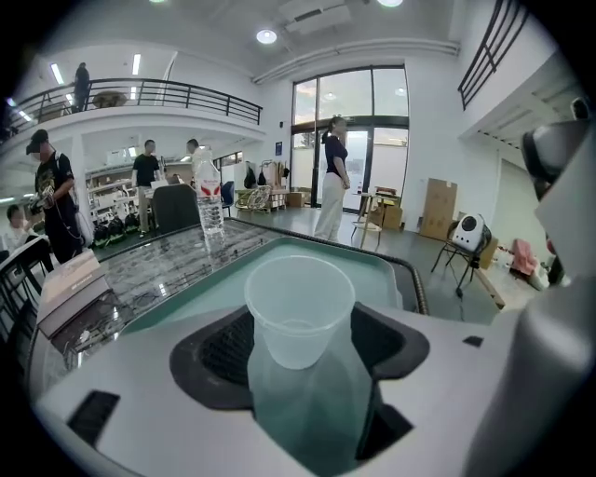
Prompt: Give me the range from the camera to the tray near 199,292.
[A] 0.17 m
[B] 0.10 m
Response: [A] 0.17 m

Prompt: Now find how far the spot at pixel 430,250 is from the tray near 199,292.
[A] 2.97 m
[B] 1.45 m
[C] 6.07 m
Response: [A] 2.97 m

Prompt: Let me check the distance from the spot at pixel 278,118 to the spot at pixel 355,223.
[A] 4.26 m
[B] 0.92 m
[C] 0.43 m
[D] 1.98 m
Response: [A] 4.26 m

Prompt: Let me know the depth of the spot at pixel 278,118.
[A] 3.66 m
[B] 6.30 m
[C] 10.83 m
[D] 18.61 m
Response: [A] 3.66 m

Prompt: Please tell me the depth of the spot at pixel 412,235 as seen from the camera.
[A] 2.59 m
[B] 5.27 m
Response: [A] 2.59 m

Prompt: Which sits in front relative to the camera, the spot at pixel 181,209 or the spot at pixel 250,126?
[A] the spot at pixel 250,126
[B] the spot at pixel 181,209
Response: [B] the spot at pixel 181,209

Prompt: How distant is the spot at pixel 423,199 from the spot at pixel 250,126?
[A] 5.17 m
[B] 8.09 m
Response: [A] 5.17 m

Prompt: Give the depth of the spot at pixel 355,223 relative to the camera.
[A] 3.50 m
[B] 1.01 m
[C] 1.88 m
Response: [C] 1.88 m

